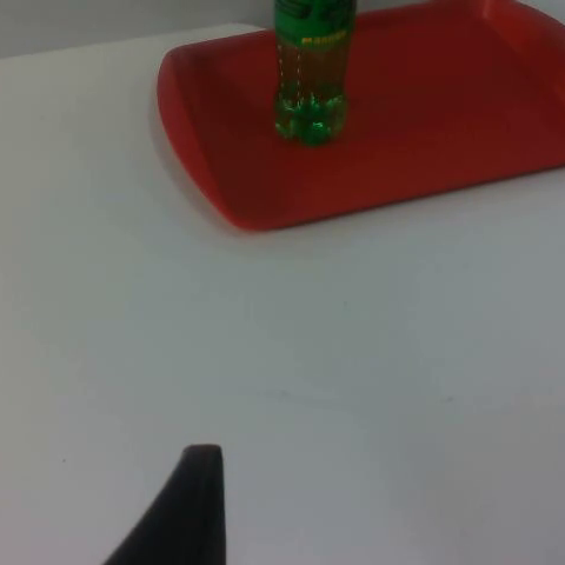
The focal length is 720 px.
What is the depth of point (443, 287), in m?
0.517
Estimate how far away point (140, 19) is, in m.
0.724
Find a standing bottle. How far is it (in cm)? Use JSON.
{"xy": [311, 71], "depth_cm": 56.4}
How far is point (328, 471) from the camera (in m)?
0.427
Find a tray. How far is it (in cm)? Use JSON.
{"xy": [426, 154], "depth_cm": 60.6}
